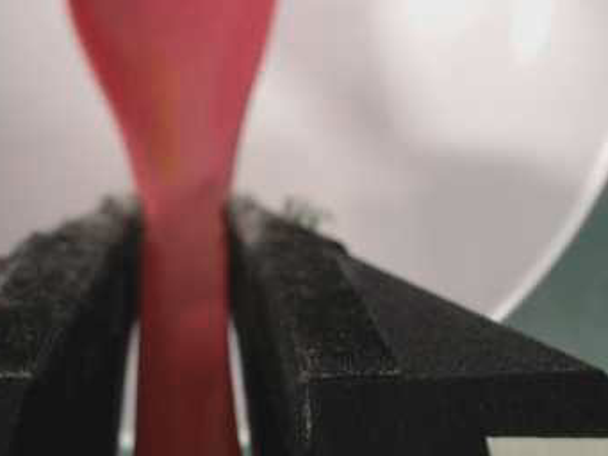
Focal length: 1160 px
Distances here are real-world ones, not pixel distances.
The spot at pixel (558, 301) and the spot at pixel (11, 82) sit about 12.6 centimetres from each other.
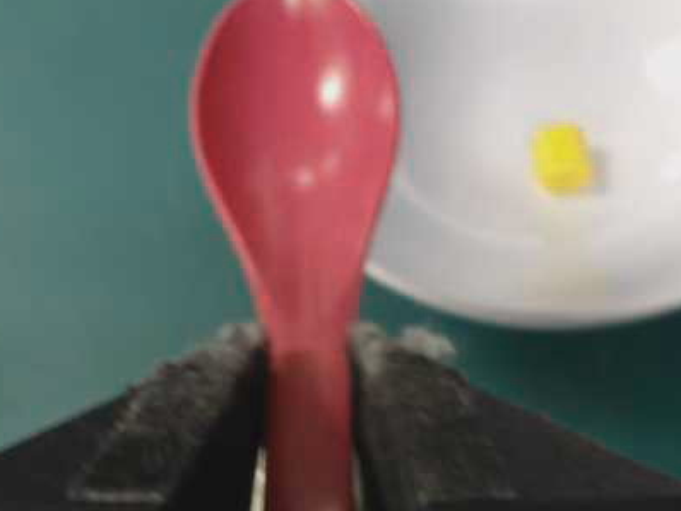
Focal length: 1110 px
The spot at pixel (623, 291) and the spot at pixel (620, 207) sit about 6.4 centimetres from each other.
